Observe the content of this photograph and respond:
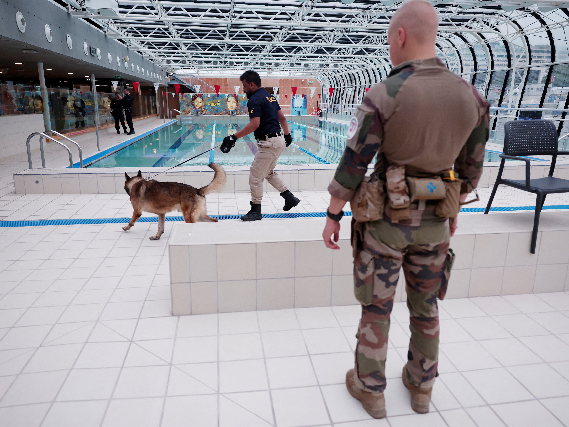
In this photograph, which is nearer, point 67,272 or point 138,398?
point 138,398

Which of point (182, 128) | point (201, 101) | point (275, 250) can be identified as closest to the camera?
point (275, 250)

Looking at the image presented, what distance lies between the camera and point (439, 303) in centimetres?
251

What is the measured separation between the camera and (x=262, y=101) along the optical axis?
3.79 metres

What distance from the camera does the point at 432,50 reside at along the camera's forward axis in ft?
4.53

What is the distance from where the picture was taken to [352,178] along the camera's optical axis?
4.64 feet

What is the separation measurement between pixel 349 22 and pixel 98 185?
1166cm

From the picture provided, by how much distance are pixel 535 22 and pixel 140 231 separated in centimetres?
1377

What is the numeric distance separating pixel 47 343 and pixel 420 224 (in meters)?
2.00

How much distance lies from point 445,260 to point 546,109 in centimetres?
873

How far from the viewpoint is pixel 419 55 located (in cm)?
138

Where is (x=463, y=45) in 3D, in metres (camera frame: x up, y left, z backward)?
(6.75, -7.19, -15.63)

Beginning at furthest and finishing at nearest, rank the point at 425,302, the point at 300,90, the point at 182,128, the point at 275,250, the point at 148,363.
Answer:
1. the point at 300,90
2. the point at 182,128
3. the point at 275,250
4. the point at 148,363
5. the point at 425,302

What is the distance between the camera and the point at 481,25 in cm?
1277

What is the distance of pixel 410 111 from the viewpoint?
130 cm

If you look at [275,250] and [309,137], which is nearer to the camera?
[275,250]

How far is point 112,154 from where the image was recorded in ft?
28.9

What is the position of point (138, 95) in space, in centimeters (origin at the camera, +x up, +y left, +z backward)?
(708, 878, -2323)

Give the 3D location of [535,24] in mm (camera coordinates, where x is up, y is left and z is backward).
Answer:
(5870, -7822, -12104)

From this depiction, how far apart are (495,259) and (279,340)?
1.54m

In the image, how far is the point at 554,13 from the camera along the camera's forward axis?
1125 cm

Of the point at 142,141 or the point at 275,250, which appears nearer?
the point at 275,250

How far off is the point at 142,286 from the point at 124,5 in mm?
11391
